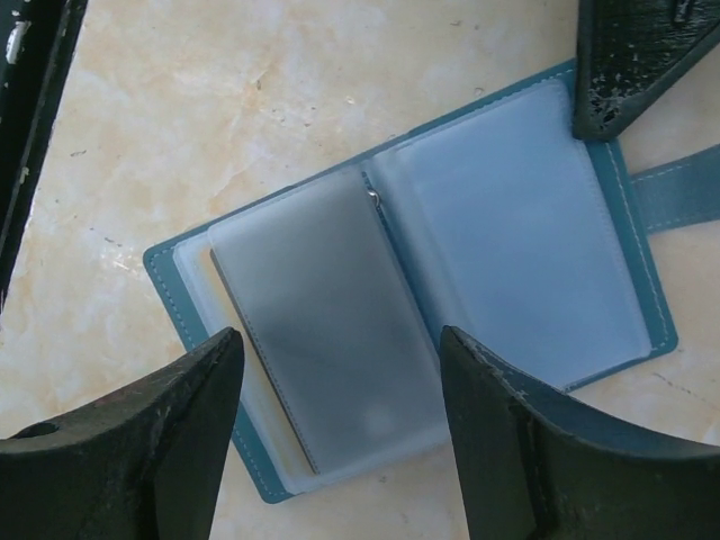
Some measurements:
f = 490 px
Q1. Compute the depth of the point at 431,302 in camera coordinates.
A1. It's roughly 16.1 centimetres from the lens.

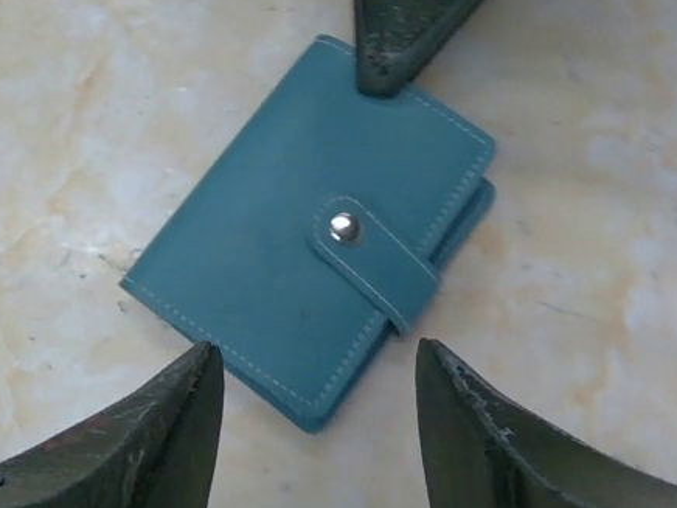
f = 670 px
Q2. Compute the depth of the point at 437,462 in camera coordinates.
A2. It's roughly 12.0 centimetres from the lens.

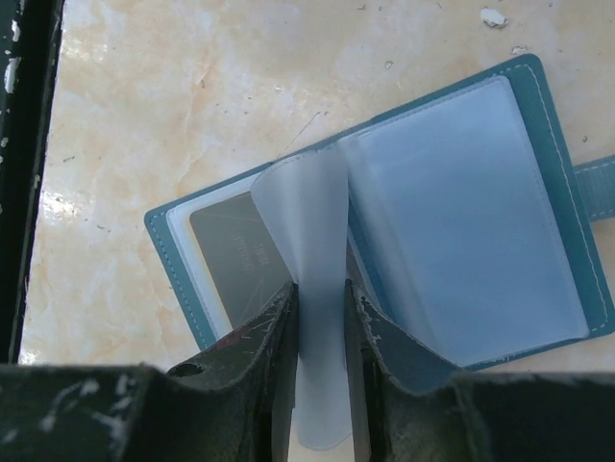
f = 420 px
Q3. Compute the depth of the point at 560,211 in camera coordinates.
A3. It's roughly 14.1 centimetres from the lens.

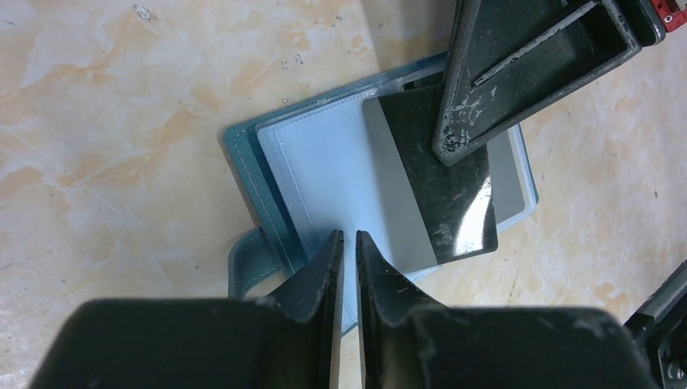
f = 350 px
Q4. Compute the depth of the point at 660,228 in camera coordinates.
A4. It's roughly 31.1 centimetres from the lens.

